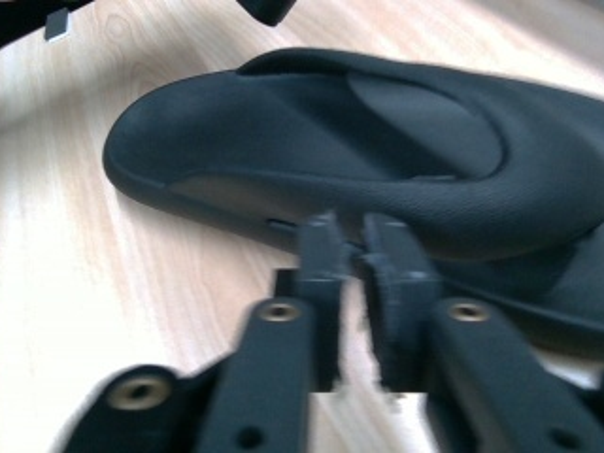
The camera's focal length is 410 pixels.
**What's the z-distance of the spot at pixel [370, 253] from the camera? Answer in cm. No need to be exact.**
8 centimetres

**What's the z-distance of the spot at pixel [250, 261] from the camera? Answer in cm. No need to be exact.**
19 centimetres

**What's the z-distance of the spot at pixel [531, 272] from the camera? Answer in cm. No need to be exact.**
12 centimetres

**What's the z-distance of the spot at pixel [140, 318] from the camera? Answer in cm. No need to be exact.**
19 centimetres

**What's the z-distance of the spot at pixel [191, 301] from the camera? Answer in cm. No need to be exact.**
19 centimetres

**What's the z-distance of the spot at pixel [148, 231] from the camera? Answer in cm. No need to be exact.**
22 centimetres

